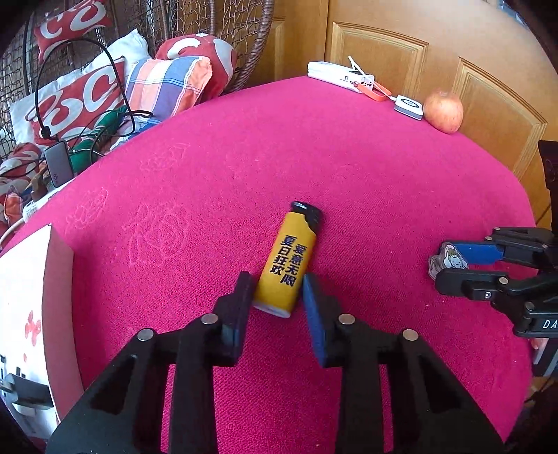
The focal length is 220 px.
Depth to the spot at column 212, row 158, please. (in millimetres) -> 203 mm
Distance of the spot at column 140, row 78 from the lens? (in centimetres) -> 33.1 cm
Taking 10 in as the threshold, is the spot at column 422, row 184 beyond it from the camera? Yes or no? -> no
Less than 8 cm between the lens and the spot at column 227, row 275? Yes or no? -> no
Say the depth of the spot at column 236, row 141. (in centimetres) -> 22.2 cm
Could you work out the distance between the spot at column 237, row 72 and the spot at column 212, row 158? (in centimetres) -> 26.9 cm
